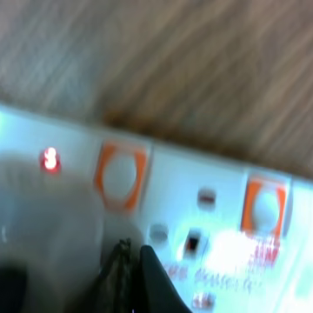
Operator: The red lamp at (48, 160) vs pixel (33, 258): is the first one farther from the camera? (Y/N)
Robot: Y
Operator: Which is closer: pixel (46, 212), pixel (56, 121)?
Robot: Pixel (46, 212)
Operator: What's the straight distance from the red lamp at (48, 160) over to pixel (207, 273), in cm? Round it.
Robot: 7 centimeters
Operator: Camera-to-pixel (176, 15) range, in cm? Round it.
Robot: 11 centimeters
